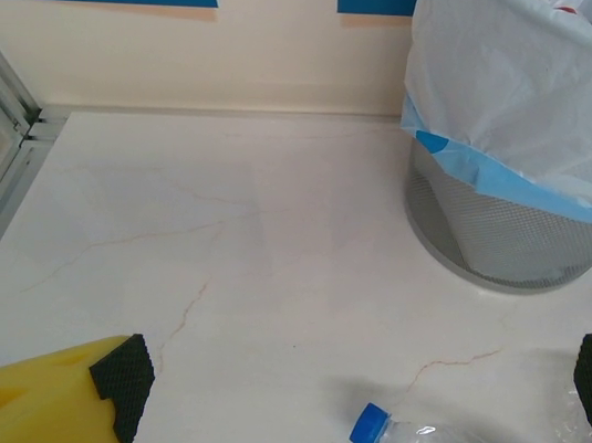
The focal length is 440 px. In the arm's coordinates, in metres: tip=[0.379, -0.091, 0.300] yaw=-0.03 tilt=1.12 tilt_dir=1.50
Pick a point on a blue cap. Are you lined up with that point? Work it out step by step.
Blue cap: pixel (371, 424)
Where the gripper would land if lowered straight down: below the image
Error right in the image ≈ 0.028 m
Error up in the image ≈ 0.032 m
Image right, in the arm's axes = (cos(yaw), sin(yaw)) = (cos(-0.03), sin(-0.03)) = (1.000, -0.030)
Image up, in the arm's axes = (-sin(yaw), cos(yaw)) = (0.030, 1.000)
Move = error right × image right + error up × image up = 0.028 × (1.000, -0.030) + 0.032 × (0.030, 1.000) = (0.029, 0.031) m
Goal = tip + move = (0.379, -0.091) + (0.029, 0.031) = (0.408, -0.060) m
Length of the move = √(0.029² + 0.031²) = 0.042 m
Lined up (within 0.02 m)? 0.042 ≥ 0.02, so no
